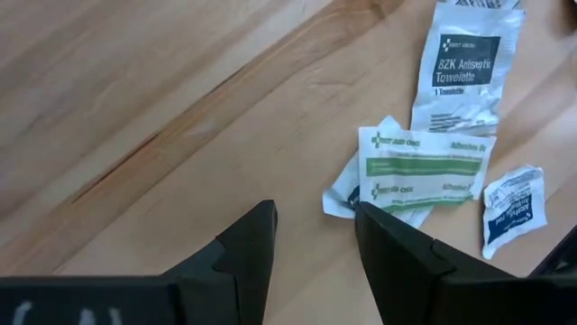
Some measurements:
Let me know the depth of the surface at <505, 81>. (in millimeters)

132 mm

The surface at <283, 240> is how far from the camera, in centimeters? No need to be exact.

11 cm

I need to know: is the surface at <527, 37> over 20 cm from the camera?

No

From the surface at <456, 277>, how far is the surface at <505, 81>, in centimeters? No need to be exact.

12 cm

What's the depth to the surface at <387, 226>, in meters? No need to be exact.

0.08 m

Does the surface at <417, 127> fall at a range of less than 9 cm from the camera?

No

